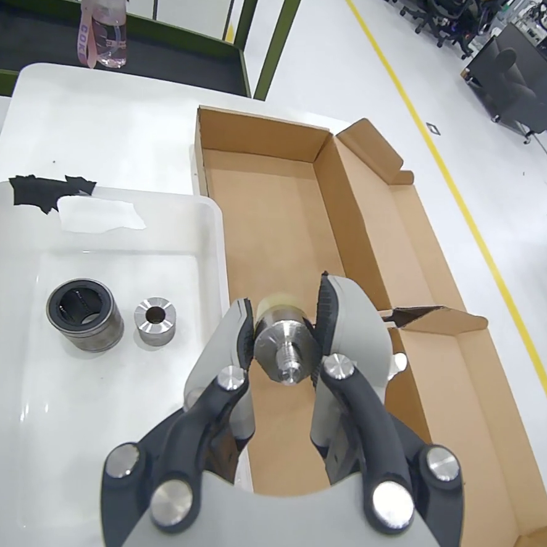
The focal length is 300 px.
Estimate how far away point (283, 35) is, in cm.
56.5
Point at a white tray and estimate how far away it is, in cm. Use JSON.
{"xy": [35, 413], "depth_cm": 26.4}
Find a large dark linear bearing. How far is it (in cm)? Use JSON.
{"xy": [81, 308], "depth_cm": 28.8}
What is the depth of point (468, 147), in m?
2.336
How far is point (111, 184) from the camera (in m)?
0.382
